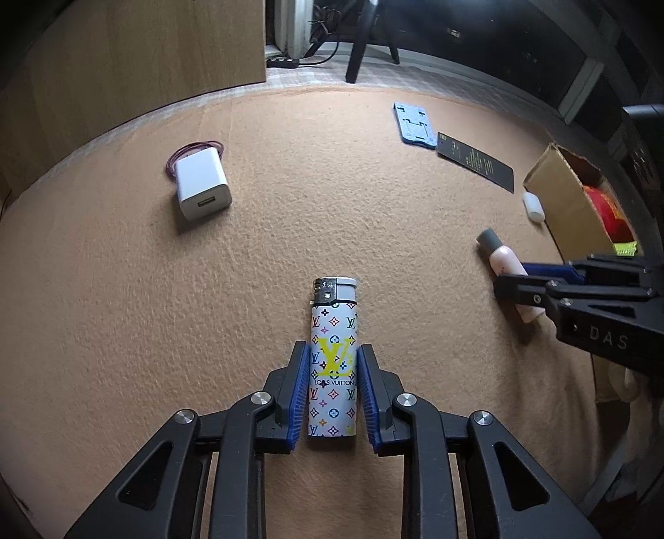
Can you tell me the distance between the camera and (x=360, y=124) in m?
0.234

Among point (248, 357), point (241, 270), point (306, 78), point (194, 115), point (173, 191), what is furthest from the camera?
point (306, 78)

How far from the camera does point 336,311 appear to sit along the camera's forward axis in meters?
0.108

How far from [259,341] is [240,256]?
58 mm

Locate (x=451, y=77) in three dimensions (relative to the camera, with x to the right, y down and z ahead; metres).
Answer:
(0.262, -0.447, 0.378)

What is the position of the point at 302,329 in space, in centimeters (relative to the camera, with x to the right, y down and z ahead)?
(-1.7, 2.8, 14.6)

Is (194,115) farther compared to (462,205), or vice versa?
(194,115)

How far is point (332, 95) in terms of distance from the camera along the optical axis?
10.23 inches

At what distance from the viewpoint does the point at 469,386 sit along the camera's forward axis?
0.139 metres

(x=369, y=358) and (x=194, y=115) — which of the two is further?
(x=194, y=115)

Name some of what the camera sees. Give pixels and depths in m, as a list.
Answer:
- white patterned lighter (333,361): 0.099 m
- blue phone stand (414,125): 0.236 m
- tan felt mat (290,216): 0.177 m
- pink bottle (504,263): 0.154 m
- black card (474,161): 0.230 m
- white USB charger (202,189): 0.150 m

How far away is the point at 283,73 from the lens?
29.2 centimetres

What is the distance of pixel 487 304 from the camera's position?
163mm

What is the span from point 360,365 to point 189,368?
0.345 feet

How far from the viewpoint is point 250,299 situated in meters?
0.151

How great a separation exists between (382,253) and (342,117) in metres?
0.175

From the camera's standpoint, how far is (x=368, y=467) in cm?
11.5

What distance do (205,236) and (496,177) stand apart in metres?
0.293
